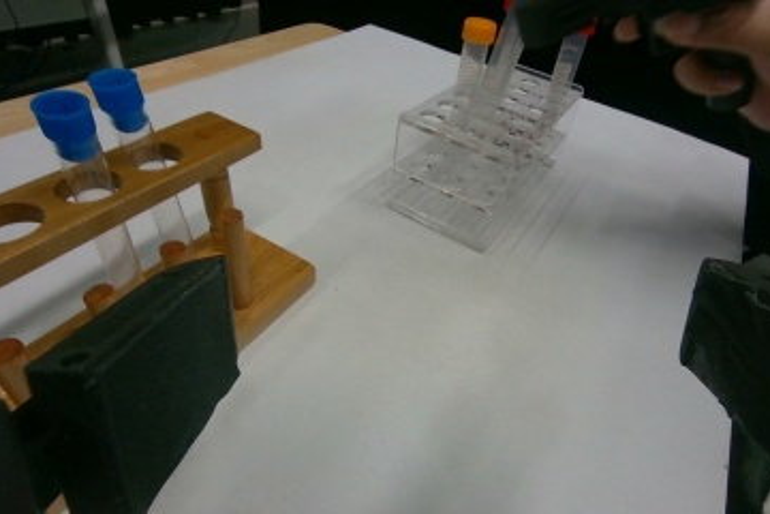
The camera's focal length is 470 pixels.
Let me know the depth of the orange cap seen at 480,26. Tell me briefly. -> Approximately 11.6 in.
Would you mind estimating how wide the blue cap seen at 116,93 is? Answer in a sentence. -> My estimate is 0.6 in.
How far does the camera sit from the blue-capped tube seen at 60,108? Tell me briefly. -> 6.0 in or so.
